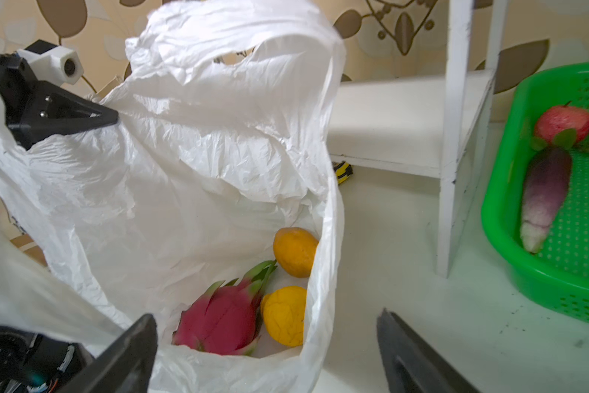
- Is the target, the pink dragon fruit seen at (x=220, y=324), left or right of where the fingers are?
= left
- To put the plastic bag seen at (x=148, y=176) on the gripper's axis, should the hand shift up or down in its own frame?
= down
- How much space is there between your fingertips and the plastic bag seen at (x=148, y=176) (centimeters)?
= 25.0
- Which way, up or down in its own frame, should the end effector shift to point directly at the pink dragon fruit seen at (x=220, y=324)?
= down
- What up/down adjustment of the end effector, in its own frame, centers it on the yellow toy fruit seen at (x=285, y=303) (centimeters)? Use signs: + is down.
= 16.3
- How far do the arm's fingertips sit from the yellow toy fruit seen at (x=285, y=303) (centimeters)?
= 21.7
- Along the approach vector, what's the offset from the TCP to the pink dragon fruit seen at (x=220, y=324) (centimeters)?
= 13.1
